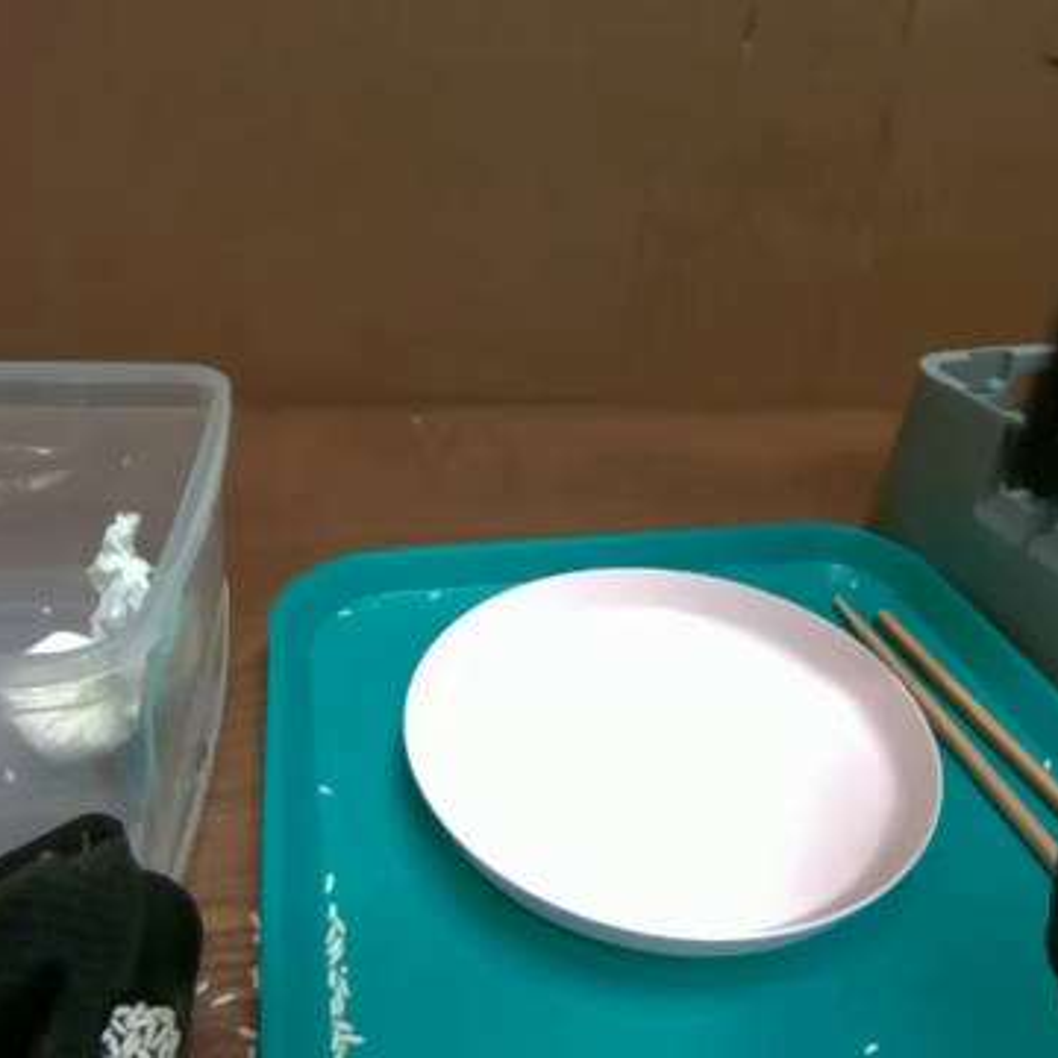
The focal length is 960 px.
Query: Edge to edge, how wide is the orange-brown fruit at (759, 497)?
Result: no orange-brown fruit visible
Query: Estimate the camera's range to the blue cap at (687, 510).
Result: not in frame
